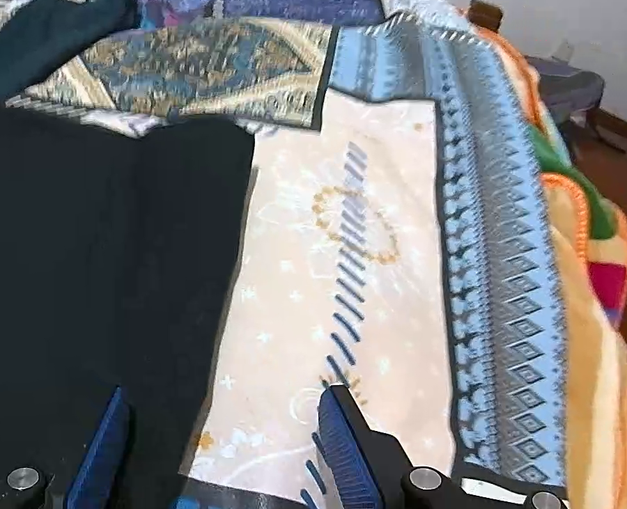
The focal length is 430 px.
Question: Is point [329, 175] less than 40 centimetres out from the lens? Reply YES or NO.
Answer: YES

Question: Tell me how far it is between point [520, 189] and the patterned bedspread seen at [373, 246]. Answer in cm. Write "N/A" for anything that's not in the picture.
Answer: 15.1 centimetres

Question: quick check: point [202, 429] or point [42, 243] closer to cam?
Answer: point [202, 429]

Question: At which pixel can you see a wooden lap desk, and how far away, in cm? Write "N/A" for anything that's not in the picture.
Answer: N/A

